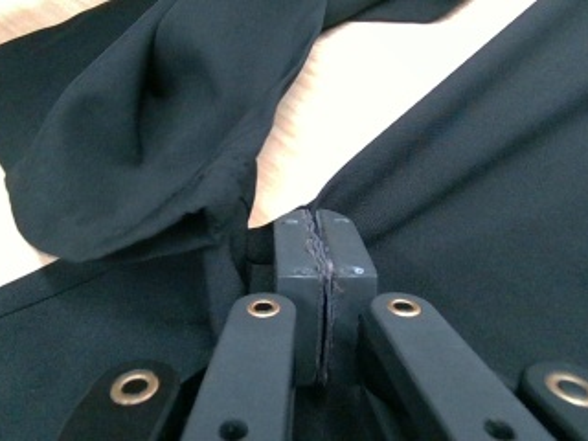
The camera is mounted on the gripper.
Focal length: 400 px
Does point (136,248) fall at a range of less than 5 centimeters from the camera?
nope
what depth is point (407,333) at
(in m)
0.064 meters
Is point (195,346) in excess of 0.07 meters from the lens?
yep
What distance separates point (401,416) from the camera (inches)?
2.4 inches
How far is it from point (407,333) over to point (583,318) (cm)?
6.1 centimeters
